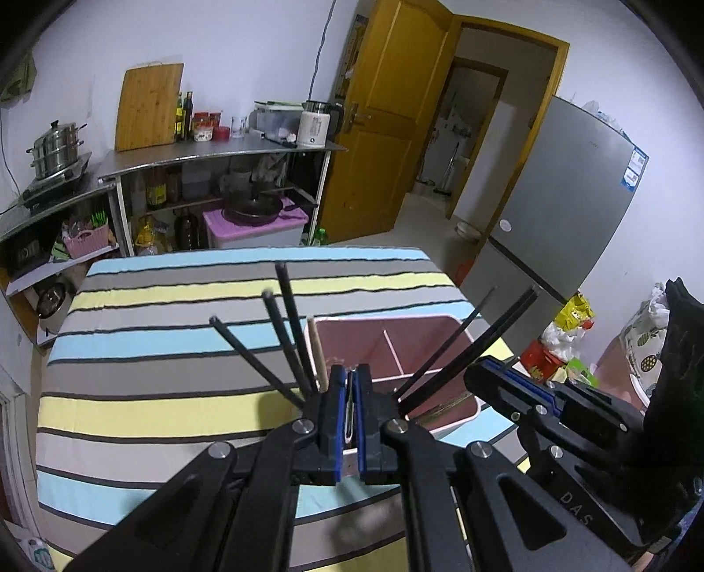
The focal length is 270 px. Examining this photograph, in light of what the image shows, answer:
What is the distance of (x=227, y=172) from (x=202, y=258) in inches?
44.52

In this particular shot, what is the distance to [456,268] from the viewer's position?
6.863 feet

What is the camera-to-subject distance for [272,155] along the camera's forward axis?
4.339ft

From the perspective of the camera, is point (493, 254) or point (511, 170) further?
point (511, 170)

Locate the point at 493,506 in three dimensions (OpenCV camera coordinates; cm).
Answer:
(3.4, 4.8, 4.3)

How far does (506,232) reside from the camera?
1.024 metres

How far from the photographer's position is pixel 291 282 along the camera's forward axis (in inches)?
17.50

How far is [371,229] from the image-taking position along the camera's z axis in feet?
6.818

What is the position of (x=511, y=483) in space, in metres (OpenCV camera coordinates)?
(0.043, 0.048, 0.050)

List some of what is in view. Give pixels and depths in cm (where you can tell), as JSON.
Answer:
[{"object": "yellow door", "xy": [387, 110], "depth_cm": 134.0}, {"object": "thin wall", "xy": [392, 348], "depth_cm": 22.6}, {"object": "metal shelf", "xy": [211, 154], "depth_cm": 85.4}, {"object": "light wooden stick", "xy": [318, 352]}, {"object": "wooden board", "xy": [150, 106]}, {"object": "striped cloth", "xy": [176, 352], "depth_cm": 28.4}]

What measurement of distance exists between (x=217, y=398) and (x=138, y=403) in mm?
100

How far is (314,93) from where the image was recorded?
51.58 inches

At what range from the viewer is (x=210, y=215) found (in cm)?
123.9

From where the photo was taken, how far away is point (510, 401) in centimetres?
11.1

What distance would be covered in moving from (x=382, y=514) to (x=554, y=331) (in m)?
1.316

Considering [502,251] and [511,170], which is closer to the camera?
[502,251]

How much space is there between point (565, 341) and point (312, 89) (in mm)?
2020

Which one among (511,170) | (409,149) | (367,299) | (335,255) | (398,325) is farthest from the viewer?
(511,170)
